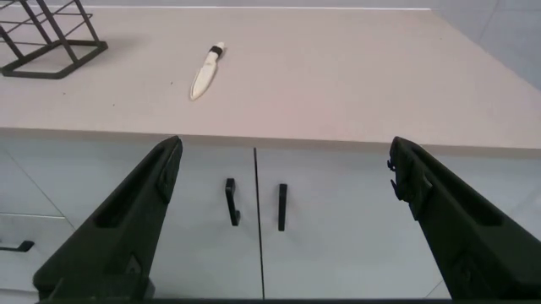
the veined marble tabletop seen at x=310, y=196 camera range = no veined marble tabletop in this image
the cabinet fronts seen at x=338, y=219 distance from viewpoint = 44 centimetres
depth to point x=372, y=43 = 55 centimetres
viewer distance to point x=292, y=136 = 35 centimetres
